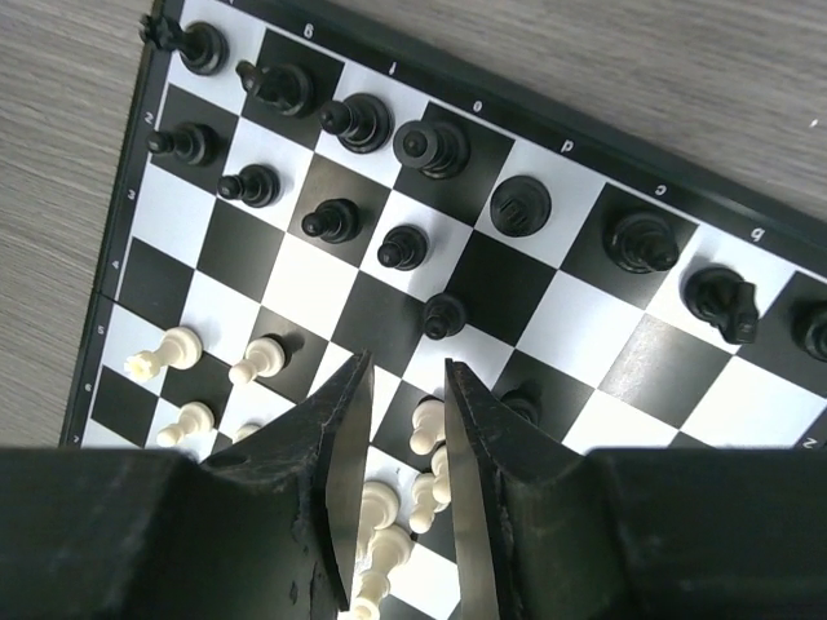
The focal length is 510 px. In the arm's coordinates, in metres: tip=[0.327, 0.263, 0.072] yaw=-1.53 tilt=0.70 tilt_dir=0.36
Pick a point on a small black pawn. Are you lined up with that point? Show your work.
Small black pawn: pixel (434, 149)
Spot straight below the gripper: (434, 337)
Gap right in the picture ≈ 0.008 m
Gap up in the picture ≈ 0.062 m
Picture right, in the arm's axes = (cos(yaw), sin(yaw)) = (cos(-1.53), sin(-1.53)) = (0.041, -0.999)
Picture up, in the arm's axes = (-sin(yaw), cos(yaw)) = (0.999, 0.041)
Move = gap right × picture right + gap up × picture up = 0.008 × (0.041, -0.999) + 0.062 × (0.999, 0.041) = (0.062, -0.005) m
Goal = tip + move = (0.327, 0.263) + (0.062, -0.005) = (0.389, 0.258) m
Distance to move = √(0.062² + (-0.005)²) = 0.062 m
Lined up (within 0.02 m)? 0.062 ≥ 0.02, so no
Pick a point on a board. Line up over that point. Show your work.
Board: pixel (622, 368)
Spot straight below the gripper: (434, 337)
Gap right in the picture ≈ 0.065 m
Gap up in the picture ≈ -0.007 m
Picture right, in the arm's axes = (cos(yaw), sin(yaw)) = (cos(-1.53), sin(-1.53)) = (0.041, -0.999)
Picture up, in the arm's axes = (-sin(yaw), cos(yaw)) = (0.999, 0.041)
Move = gap right × picture right + gap up × picture up = 0.065 × (0.041, -0.999) + (-0.007) × (0.999, 0.041) = (-0.004, -0.065) m
Goal = tip + move = (0.327, 0.263) + (-0.004, -0.065) = (0.323, 0.198) m
Distance to move = √((-0.004)² + (-0.065)²) = 0.065 m
Lined up already (within 0.02 m)? 0.065 ≥ 0.02, so no
